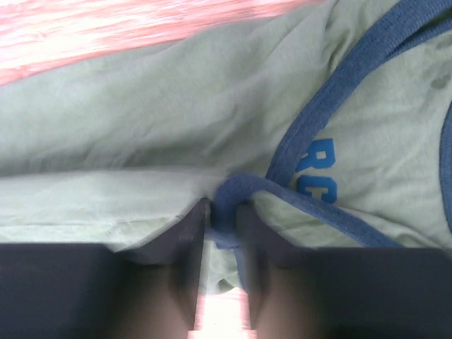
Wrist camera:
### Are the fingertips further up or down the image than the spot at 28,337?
up

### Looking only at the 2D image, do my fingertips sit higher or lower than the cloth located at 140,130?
lower

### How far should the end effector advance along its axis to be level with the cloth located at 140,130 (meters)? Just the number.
0.083

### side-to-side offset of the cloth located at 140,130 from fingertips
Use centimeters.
6.7 to the left

